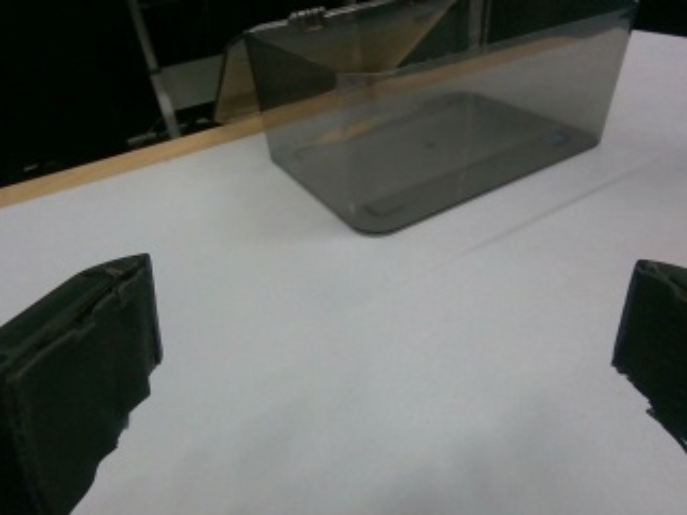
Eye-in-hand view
the surface at (181, 391) depth (from camera): 211 millimeters
the surface at (205, 337) distance to camera: 237 millimeters
distance camera to the surface at (119, 363): 74 millimeters
direct distance the surface at (205, 337)–the surface at (119, 363): 168 millimeters
shallower of the surface at (185, 101) and the surface at (514, 125): the surface at (514, 125)
